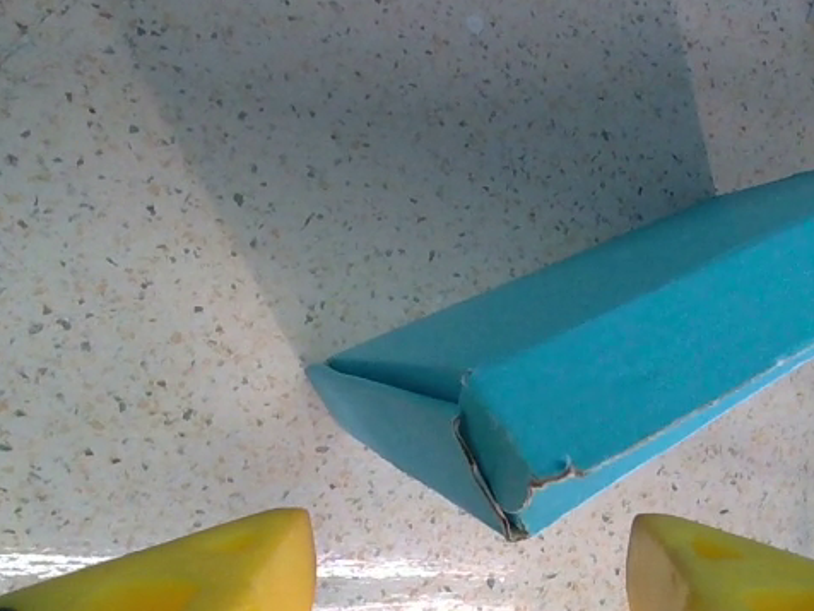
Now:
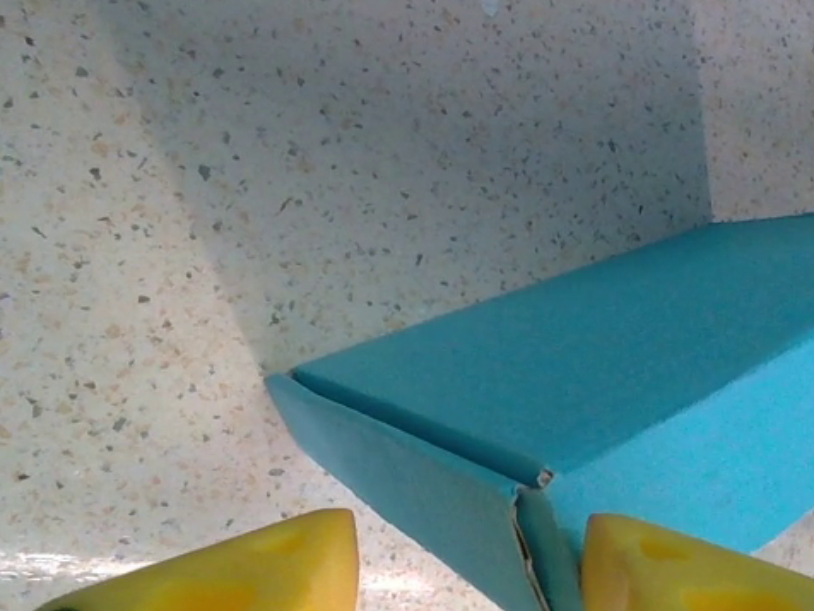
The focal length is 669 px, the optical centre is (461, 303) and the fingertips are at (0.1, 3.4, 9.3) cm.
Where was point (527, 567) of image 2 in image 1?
[473, 470]
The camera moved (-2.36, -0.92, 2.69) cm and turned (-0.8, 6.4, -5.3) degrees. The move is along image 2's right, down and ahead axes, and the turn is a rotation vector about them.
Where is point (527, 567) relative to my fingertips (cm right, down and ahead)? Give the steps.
Same point in image 1: (473, 470)
Lens distortion: small
With the camera's turn undone = (473, 470) rotated by (0.8, -6.4, 5.3) degrees = (383, 458)
Shift in x = 383 - 527 = -144 px
Pixels from centre = 383 - 461 = -78 px
Depth = (focal length · move right - pixels from centre · move ahead) / shift = (669 · (-2.36) - (-78) · 2.69) / (-144) = (-1578.84 - (-209.82)) / (-144) = -1369.02 / (-144) = 9.5 cm
Right of the camera = (x - centre x) · depth / focal length = (527 - 461) · 9.5 / 669 = 0.9 cm
Down from the camera = (y - centre y) · depth / focal length = (567 - 303) · 9.5 / 669 = 3.7 cm
From the fingertips = (right, down, depth) - fingertips = (0.9, 3.7, 9.5) - (0.1, 3.4, 9.3) = (0.8, 0.3, 0.2) cm
Would the fingertips close on that exact spot? yes
